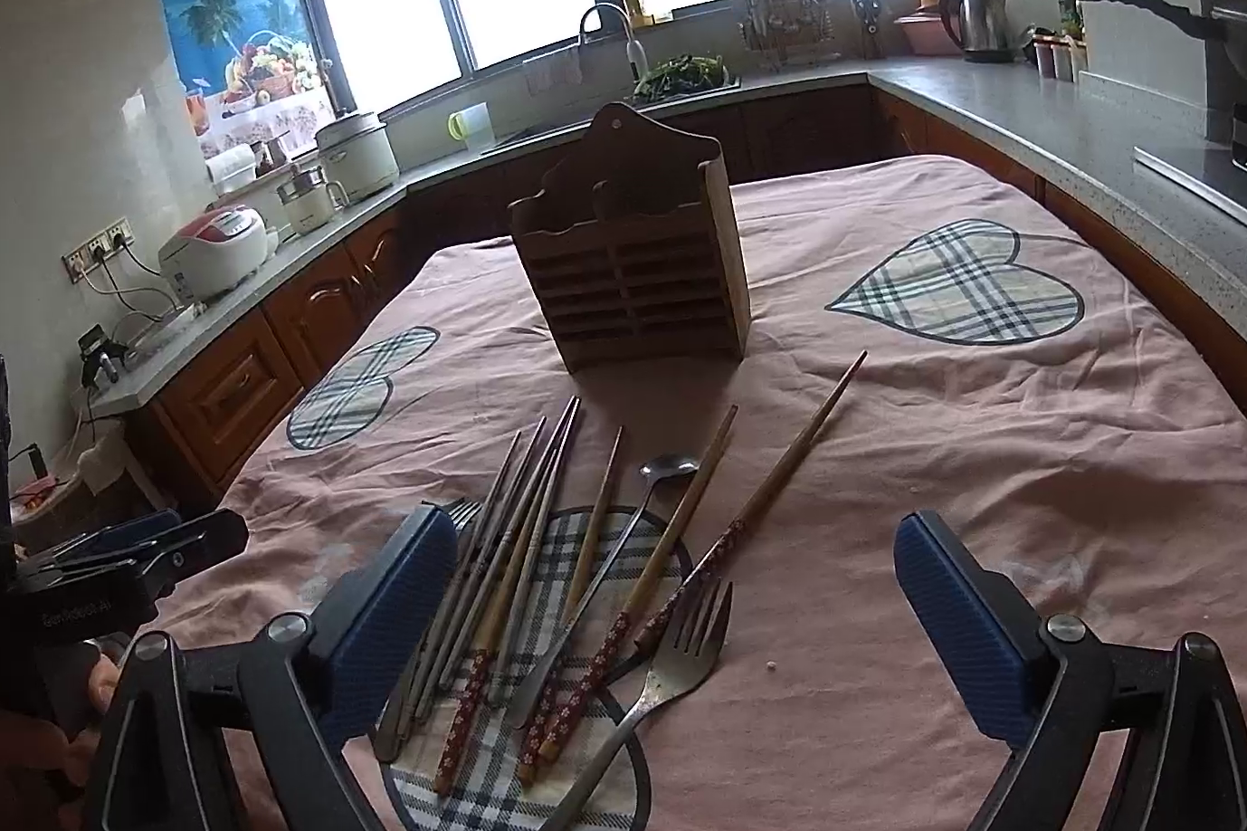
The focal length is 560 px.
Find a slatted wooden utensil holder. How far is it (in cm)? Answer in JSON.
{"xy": [627, 244], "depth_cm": 36.7}
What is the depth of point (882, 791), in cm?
13.9
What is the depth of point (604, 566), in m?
0.260
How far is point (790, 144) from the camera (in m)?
1.414
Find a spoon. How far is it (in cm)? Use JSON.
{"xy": [658, 469], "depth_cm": 31.1}
